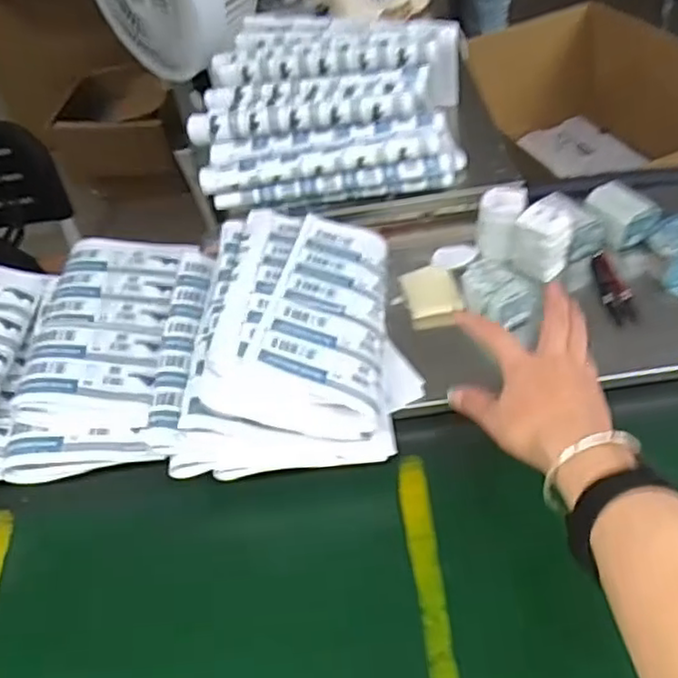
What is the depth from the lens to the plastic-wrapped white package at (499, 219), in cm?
68.1
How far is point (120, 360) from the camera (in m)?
0.610
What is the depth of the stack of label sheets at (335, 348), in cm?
59.8
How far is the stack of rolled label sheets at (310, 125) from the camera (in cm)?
75.1
